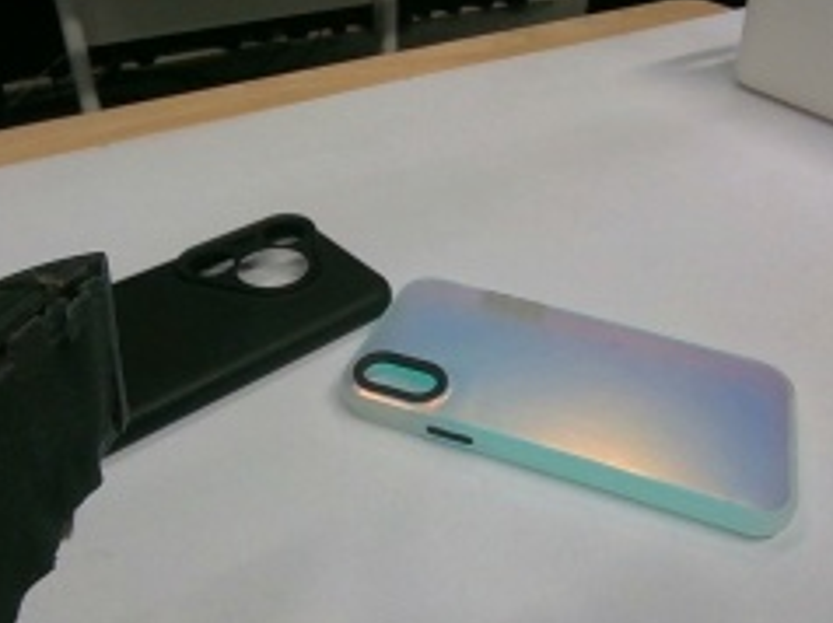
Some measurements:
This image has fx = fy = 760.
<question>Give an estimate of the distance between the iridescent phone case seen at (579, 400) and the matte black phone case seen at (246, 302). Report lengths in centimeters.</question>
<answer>12.7 centimeters.</answer>
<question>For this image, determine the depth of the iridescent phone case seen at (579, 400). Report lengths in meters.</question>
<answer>0.253 meters.</answer>
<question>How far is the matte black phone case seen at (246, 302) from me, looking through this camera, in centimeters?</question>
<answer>28.7 centimeters.</answer>
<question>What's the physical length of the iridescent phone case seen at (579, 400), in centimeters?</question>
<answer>14.3 centimeters.</answer>
